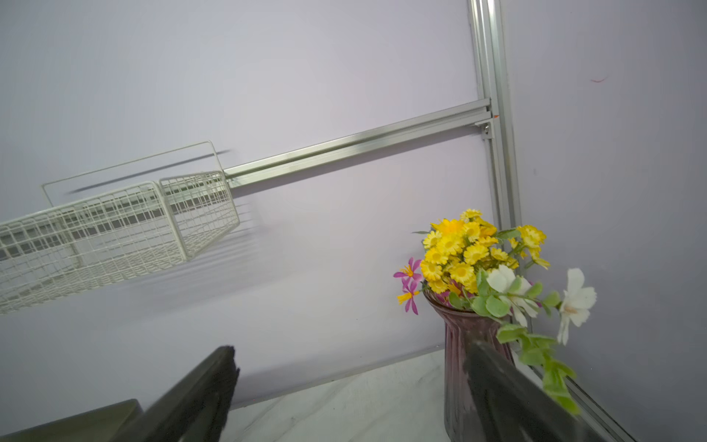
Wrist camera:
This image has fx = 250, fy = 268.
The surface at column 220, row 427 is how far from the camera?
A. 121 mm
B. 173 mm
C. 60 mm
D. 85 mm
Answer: D.
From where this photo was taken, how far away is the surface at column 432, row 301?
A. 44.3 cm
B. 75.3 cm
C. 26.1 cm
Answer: C.
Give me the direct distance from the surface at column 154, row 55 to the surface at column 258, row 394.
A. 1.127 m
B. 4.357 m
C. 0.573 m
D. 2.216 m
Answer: C.
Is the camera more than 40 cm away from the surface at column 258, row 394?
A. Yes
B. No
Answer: A.
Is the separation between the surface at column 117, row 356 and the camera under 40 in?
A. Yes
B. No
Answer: A.
